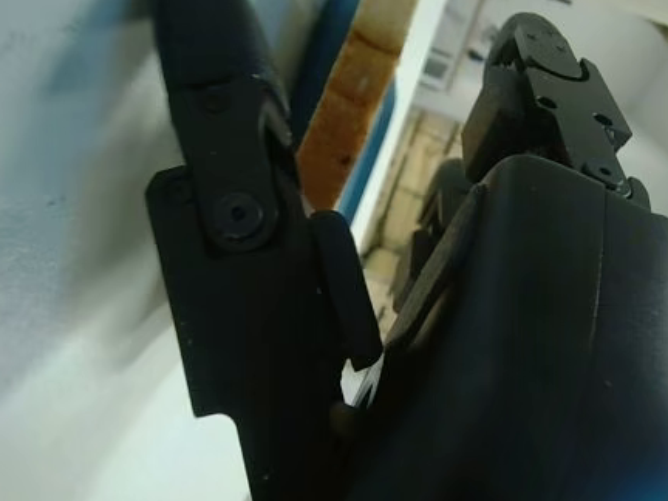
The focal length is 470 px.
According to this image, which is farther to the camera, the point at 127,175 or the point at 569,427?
the point at 127,175

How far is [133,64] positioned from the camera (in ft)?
0.27

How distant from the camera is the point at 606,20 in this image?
9.111 ft

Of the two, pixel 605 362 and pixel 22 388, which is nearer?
pixel 605 362

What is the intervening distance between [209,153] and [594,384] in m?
0.07

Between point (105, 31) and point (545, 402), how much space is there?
0.08 m

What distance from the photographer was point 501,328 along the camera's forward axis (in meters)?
0.06

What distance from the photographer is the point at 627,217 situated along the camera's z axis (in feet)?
0.25

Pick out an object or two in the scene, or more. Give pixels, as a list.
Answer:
- bread [348,82]

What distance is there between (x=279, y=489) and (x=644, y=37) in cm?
362.2

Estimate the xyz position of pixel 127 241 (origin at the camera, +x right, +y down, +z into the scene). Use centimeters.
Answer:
(-4.4, -0.2, 10.3)

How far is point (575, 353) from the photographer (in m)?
0.06

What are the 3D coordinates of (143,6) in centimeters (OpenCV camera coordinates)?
(-3.2, -4.0, 8.1)

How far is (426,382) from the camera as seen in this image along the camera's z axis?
0.06 m

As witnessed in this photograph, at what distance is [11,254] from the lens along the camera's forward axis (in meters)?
0.07

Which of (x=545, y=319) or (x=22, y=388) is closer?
(x=545, y=319)

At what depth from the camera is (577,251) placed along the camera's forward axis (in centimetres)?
7.0

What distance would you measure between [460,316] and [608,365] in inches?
0.87
